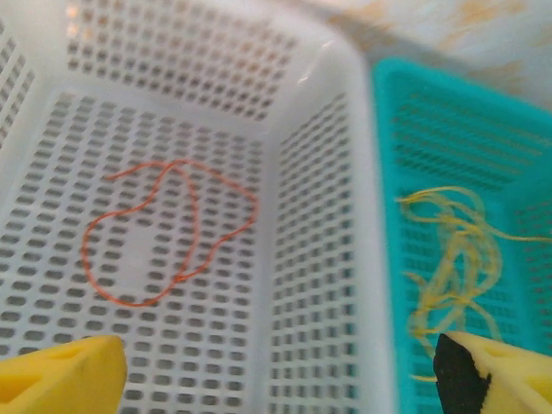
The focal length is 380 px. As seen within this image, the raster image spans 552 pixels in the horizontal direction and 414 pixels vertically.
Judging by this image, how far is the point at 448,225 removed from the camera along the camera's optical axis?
0.382m

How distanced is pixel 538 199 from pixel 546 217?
0.071 ft

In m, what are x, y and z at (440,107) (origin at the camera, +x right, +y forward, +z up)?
(0.143, 0.333, 0.086)

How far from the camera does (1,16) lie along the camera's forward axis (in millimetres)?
238

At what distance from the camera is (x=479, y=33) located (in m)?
0.316

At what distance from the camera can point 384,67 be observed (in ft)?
0.966

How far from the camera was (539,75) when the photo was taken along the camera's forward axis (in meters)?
0.349

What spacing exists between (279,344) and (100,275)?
5.06 inches

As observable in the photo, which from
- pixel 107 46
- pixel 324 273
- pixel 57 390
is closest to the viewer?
pixel 57 390

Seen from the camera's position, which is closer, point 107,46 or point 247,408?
point 247,408

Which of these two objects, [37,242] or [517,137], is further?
[517,137]

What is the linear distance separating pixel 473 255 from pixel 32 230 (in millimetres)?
381

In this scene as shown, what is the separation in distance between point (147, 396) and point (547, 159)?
0.412m

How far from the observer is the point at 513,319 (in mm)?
366

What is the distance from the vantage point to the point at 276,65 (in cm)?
30.5

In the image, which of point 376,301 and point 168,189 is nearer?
point 376,301

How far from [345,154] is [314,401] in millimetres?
155

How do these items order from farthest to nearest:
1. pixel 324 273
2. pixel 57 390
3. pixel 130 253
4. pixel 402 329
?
pixel 130 253 > pixel 324 273 > pixel 402 329 > pixel 57 390

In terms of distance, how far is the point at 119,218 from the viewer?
27.5 cm

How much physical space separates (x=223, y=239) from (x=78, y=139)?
0.134 metres

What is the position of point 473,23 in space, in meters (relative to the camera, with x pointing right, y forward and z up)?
(0.159, 0.308, 0.147)

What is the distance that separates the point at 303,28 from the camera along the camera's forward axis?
28.3 centimetres

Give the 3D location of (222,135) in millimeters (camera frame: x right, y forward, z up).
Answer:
(-47, 337, 62)
